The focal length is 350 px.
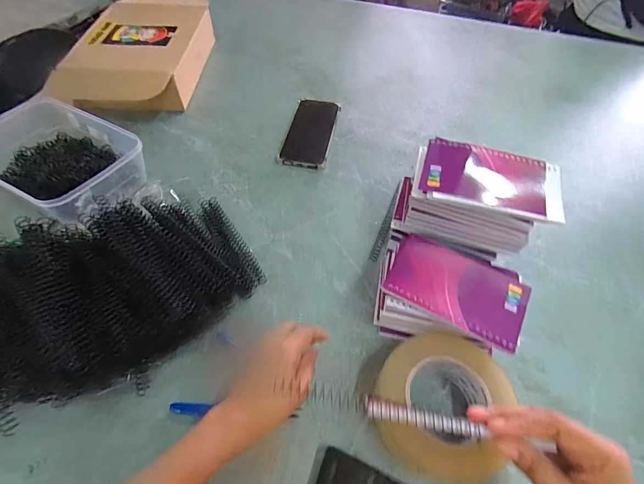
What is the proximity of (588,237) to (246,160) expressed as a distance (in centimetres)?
53.9

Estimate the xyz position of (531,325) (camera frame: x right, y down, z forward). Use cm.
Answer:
(26.0, 10.3, 43.8)

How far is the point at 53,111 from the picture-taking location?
1.958ft

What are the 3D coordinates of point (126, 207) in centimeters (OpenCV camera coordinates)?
(-23.1, -4.1, 41.8)

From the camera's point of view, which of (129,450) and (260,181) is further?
(260,181)

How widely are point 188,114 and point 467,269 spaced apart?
0.586 m

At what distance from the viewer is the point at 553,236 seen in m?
0.506

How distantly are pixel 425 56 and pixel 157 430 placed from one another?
0.867 meters

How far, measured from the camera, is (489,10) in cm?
192.1

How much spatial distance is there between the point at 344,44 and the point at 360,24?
119 millimetres

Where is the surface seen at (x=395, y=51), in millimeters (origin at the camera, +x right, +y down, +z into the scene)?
(173, -444, 827)

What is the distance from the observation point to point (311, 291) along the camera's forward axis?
0.456 m

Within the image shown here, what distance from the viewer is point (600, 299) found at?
1.487ft

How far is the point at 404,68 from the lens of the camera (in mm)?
792

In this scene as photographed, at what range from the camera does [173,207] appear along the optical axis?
1.617ft

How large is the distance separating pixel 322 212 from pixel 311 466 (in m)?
0.325

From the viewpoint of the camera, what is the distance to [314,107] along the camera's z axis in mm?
657

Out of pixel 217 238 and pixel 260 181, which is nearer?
pixel 217 238

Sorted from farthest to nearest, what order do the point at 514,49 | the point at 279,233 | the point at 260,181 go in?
the point at 514,49
the point at 260,181
the point at 279,233

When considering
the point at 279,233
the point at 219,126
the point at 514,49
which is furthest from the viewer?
the point at 514,49

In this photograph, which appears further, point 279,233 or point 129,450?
point 279,233

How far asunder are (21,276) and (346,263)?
0.356 m

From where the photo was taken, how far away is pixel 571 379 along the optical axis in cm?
39.5
